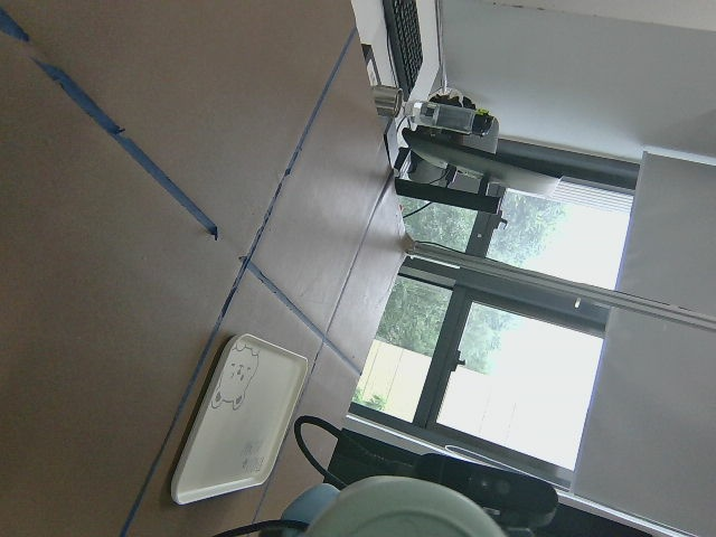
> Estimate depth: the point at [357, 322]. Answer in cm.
121.9
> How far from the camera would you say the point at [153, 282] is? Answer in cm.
50.1
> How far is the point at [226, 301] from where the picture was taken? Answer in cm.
63.9
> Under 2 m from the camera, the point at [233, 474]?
yep
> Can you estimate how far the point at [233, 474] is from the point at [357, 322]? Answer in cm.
50.8
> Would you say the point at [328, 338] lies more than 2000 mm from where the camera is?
nope
